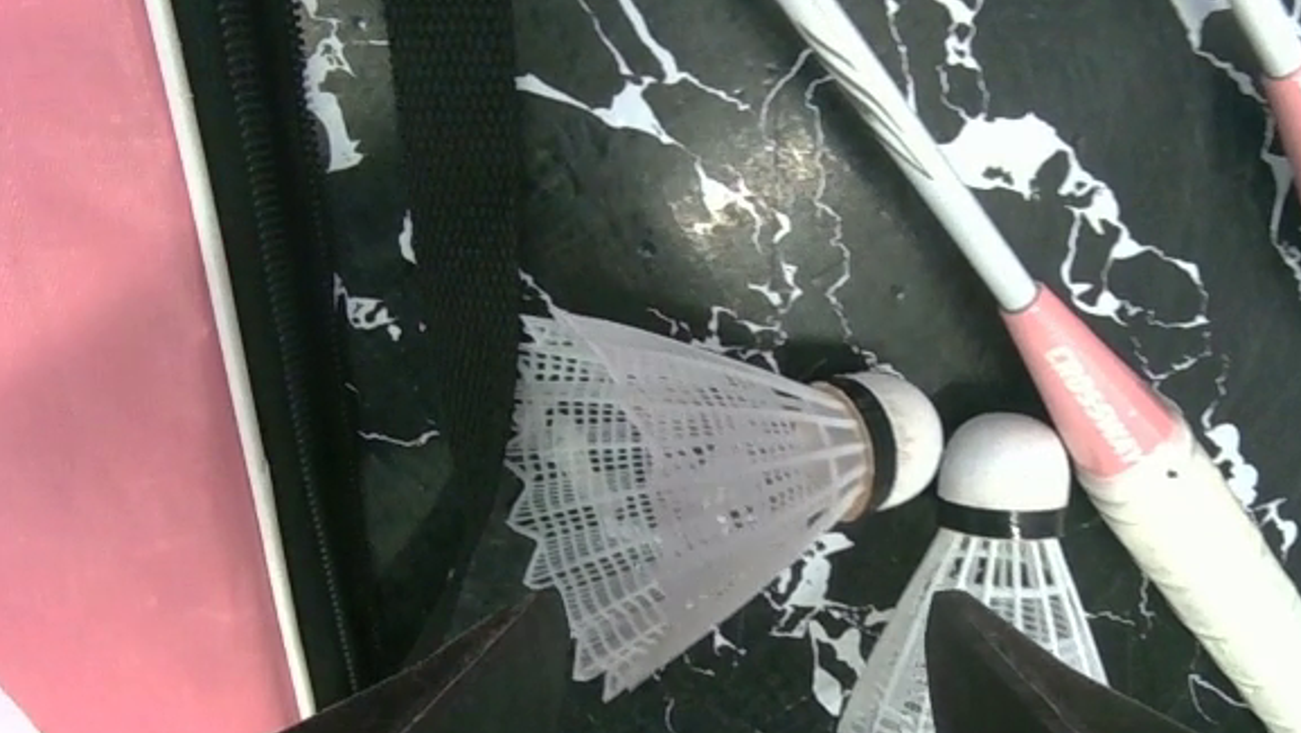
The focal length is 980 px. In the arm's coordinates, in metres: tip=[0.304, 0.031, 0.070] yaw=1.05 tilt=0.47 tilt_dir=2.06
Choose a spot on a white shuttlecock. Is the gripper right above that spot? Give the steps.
White shuttlecock: at (695, 461)
Going straight down, the gripper lands at: (709, 544)
Gap right in the image ≈ -0.002 m
Gap up in the image ≈ 0.013 m
Image right, in the arm's axes = (cos(yaw), sin(yaw)) = (cos(1.05), sin(1.05)) = (0.498, 0.867)
Image up, in the arm's axes = (-sin(yaw), cos(yaw)) = (-0.867, 0.498)
Move = gap right × image right + gap up × image up = -0.002 × (0.498, 0.867) + 0.013 × (-0.867, 0.498) = (-0.012, 0.005) m
New position = tip + move = (0.304, 0.031) + (-0.012, 0.005) = (0.292, 0.036) m
Length of the move = √((-0.012)² + 0.005²) = 0.013 m
Lined up (within 0.02 m)? 0.013 < 0.02, so yes
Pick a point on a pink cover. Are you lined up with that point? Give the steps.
Pink cover: at (19, 443)
Going straight down, the gripper lands at: (709, 544)
Gap right in the image ≈ -0.104 m
Gap up in the image ≈ 0.025 m
Image right, in the arm's axes = (cos(yaw), sin(yaw)) = (cos(1.05), sin(1.05)) = (0.498, 0.867)
Image up, in the arm's axes = (-sin(yaw), cos(yaw)) = (-0.867, 0.498)
Move = gap right × image right + gap up × image up = -0.104 × (0.498, 0.867) + 0.025 × (-0.867, 0.498) = (-0.073, -0.078) m
New position = tip + move = (0.304, 0.031) + (-0.073, -0.078) = (0.231, -0.047) m
Length of the move = √((-0.073)² + (-0.078)²) = 0.107 m
Lined up (within 0.02 m)? 0.107 ≥ 0.02, so no
